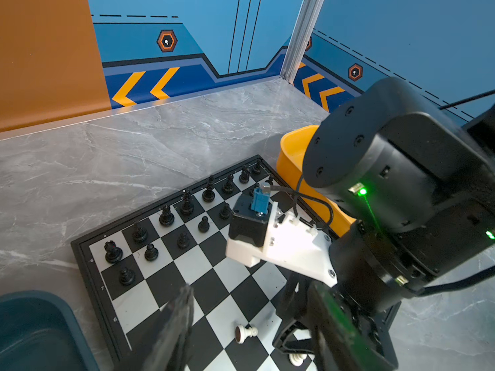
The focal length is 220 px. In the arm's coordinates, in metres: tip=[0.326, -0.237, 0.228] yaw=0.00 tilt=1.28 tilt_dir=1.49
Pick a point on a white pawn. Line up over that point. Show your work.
White pawn: pixel (244, 333)
Where the gripper would land: (201, 369)
Gap right in the picture ≈ 0.041 m
Gap up in the picture ≈ 0.026 m
Picture right, in the arm's axes = (cos(yaw), sin(yaw)) = (cos(0.00), sin(0.00)) = (1.000, 0.000)
Picture up, in the arm's axes = (-sin(yaw), cos(yaw)) = (0.000, 1.000)
Move = gap right × picture right + gap up × picture up = 0.041 × (1.000, 0.000) + 0.026 × (0.000, 1.000) = (0.041, 0.026) m
Target = tip + move = (0.326, -0.237) + (0.041, 0.026) = (0.367, -0.211) m
Distance to move = √(0.041² + 0.026²) = 0.049 m
Lined up before moving (within 0.02 m)? 0.049 ≥ 0.02, so no
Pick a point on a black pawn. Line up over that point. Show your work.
Black pawn: pixel (151, 254)
Where the gripper would land: (201, 369)
Gap right in the picture ≈ -0.078 m
Gap up in the picture ≈ 0.097 m
Picture right, in the arm's axes = (cos(yaw), sin(yaw)) = (cos(0.00), sin(0.00)) = (1.000, 0.000)
Picture up, in the arm's axes = (-sin(yaw), cos(yaw)) = (0.000, 1.000)
Move = gap right × picture right + gap up × picture up = -0.078 × (1.000, 0.000) + 0.097 × (0.000, 1.000) = (-0.078, 0.097) m
Target = tip + move = (0.326, -0.237) + (-0.078, 0.097) = (0.248, -0.140) m
Distance to move = √((-0.078)² + 0.097²) = 0.124 m
Lined up before moving (within 0.02 m)? 0.124 ≥ 0.02, so no
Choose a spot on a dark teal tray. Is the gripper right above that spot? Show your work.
Dark teal tray: pixel (22, 331)
Where the gripper would land: (201, 369)
Gap right in the picture ≈ -0.173 m
Gap up in the picture ≈ 0.021 m
Picture right, in the arm's axes = (cos(yaw), sin(yaw)) = (cos(0.00), sin(0.00)) = (1.000, 0.000)
Picture up, in the arm's axes = (-sin(yaw), cos(yaw)) = (0.000, 1.000)
Move = gap right × picture right + gap up × picture up = -0.173 × (1.000, 0.000) + 0.021 × (0.000, 1.000) = (-0.173, 0.021) m
Target = tip + move = (0.326, -0.237) + (-0.173, 0.021) = (0.153, -0.216) m
Distance to move = √((-0.173)² + 0.021²) = 0.174 m
Lined up (within 0.02 m)? 0.174 ≥ 0.02, so no
